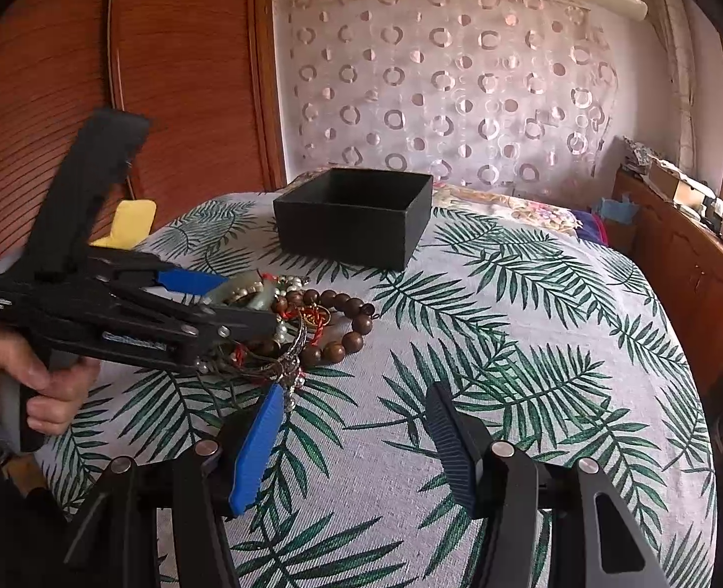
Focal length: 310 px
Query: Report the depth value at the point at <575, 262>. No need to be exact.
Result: Approximately 0.28 m.
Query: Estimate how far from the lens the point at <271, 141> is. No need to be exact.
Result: Approximately 1.33 m.
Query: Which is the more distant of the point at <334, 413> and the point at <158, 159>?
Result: The point at <158, 159>.
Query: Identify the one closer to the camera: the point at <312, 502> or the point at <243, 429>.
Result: The point at <243, 429>.
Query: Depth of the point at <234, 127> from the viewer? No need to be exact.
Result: Approximately 1.08 m.
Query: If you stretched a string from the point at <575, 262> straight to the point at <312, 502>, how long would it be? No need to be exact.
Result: Approximately 0.34 m.
